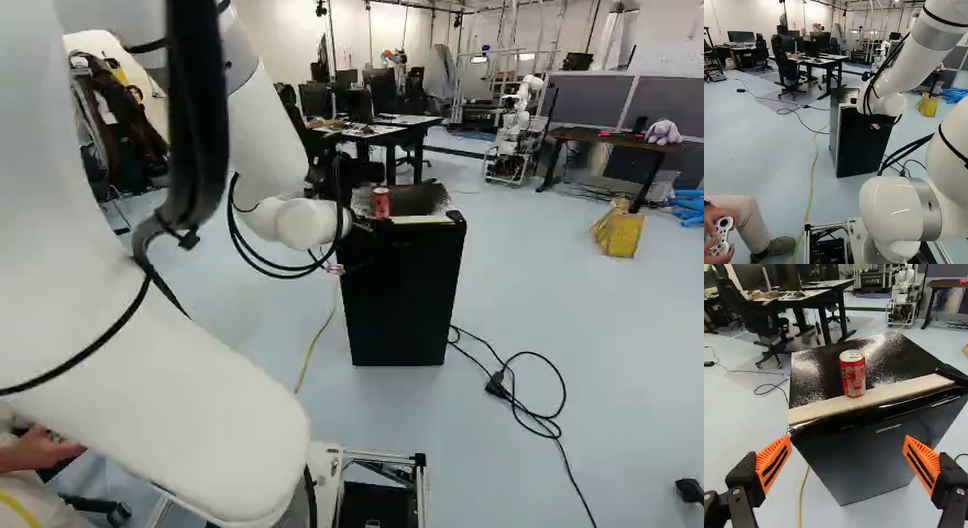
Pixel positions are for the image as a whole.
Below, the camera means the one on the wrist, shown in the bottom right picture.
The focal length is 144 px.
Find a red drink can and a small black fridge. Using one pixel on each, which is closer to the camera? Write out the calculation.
Red drink can: pixel (852, 373), depth: about 31.0 cm
Small black fridge: pixel (856, 460), depth: about 45.7 cm
Comparison: 31.0 < 45.7
Closer: red drink can
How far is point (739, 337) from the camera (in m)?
3.245
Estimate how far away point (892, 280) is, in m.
4.427
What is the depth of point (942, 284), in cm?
211.1
